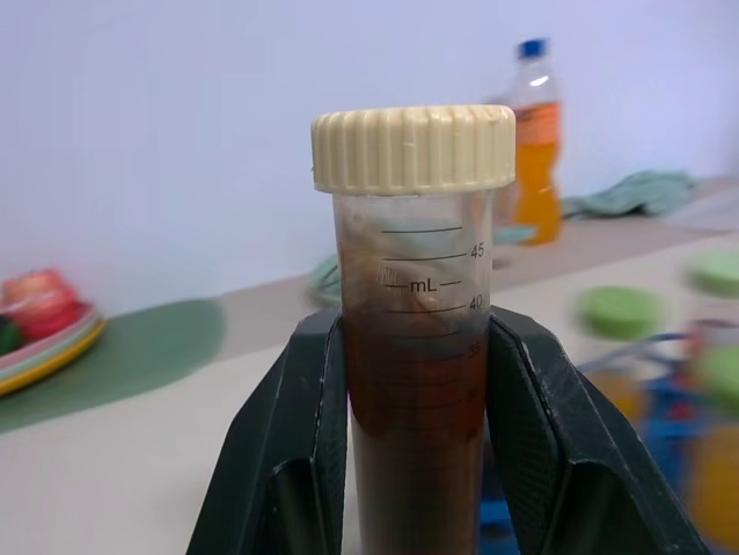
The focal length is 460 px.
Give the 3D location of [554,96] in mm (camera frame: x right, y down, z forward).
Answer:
(223, -218, 550)

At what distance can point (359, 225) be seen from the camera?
0.076 meters

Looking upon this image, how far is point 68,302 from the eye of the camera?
51.8 centimetres

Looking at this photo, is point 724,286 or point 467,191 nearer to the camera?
point 467,191

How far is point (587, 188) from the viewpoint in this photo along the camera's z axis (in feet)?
2.247

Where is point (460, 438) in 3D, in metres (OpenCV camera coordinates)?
(0.017, 0.030, 0.086)

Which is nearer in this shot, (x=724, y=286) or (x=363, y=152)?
(x=363, y=152)

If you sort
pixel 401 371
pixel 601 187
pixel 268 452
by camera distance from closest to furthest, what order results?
pixel 268 452
pixel 401 371
pixel 601 187

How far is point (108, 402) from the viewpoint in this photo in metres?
0.403

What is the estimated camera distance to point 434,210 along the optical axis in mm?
71

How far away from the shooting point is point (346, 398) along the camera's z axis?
8.5cm

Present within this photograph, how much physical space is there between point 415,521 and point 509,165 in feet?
0.229

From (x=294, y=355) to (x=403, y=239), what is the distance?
0.026 meters

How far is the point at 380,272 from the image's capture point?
7.7 cm

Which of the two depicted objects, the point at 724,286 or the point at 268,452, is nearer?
the point at 268,452

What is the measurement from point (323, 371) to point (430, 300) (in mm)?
21

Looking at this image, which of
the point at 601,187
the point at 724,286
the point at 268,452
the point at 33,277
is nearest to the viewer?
the point at 268,452

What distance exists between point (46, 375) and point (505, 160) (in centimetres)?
54.3

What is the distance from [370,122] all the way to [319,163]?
0.013m

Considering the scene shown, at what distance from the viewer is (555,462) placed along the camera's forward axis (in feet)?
0.192

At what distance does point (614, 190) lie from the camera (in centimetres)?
66.6

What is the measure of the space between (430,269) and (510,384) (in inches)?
0.91

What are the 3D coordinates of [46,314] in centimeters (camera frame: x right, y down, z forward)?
(-35.2, 4.1, 49.6)
